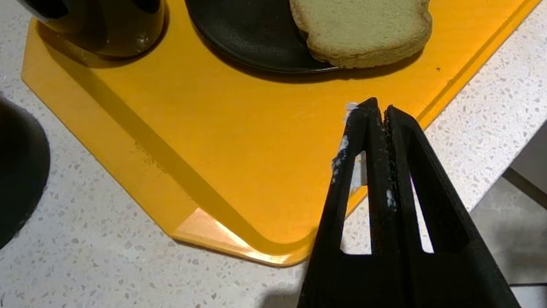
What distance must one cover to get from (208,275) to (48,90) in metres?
0.173

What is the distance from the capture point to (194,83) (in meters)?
0.351

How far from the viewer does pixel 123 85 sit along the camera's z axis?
360mm

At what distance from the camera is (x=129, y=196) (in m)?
0.324

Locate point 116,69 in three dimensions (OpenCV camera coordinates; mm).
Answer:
(-119, -66, 366)

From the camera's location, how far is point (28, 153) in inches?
12.78

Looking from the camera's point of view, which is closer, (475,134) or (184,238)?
(184,238)

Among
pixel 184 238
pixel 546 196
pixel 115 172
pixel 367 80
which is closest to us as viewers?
pixel 184 238

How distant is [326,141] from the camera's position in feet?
1.038

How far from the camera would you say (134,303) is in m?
0.295

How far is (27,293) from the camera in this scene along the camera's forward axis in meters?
0.309

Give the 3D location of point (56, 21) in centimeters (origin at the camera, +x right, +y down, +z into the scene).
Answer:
(-13.9, -8.6, 31.1)

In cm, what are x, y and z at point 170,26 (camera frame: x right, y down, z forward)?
(-8.2, -10.3, 37.5)

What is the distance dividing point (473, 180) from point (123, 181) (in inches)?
8.94

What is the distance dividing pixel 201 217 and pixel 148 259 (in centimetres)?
5.2

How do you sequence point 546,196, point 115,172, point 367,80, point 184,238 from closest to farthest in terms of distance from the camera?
point 184,238 < point 115,172 < point 367,80 < point 546,196

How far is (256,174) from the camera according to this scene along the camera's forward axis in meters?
0.315

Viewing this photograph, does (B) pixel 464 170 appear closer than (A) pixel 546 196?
Yes

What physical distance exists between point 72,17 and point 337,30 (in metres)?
0.173

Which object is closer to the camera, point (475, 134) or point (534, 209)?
point (475, 134)

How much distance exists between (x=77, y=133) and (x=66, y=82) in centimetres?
4.2

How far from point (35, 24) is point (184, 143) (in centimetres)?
15.2

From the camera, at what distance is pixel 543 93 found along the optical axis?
30.8cm
